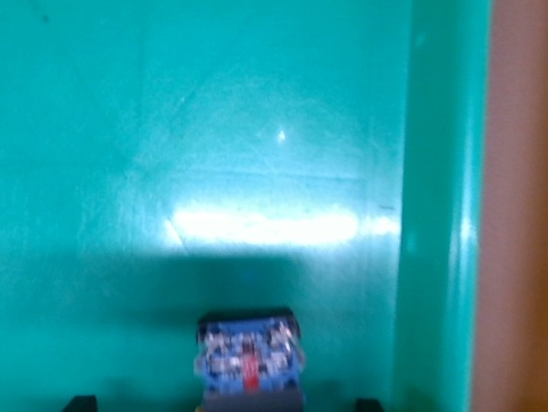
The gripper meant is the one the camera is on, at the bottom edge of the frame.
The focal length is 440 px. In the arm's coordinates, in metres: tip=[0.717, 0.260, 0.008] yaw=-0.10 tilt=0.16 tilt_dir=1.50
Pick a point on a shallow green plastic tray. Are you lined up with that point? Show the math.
Shallow green plastic tray: at (177, 146)
Spot straight below the gripper: (230, 410)
Error right in the image: about -0.020 m
Error up in the image: about 0.101 m
Image right, in the arm's axes = (cos(yaw), sin(yaw)) = (cos(-0.10), sin(-0.10)) = (0.995, -0.100)
Image up, in the arm's axes = (-sin(yaw), cos(yaw)) = (0.100, 0.995)
Move = error right * image right + error up * image up = -0.020 * (0.995, -0.100) + 0.101 * (0.100, 0.995) = (-0.010, 0.102) m
Target = tip + move = (0.717, 0.260) + (-0.010, 0.102) = (0.707, 0.362) m
Distance to move = sqrt((-0.010)^2 + 0.102^2) = 0.102 m
Lined up (within 0.02 m)? 0.102 >= 0.02, so no
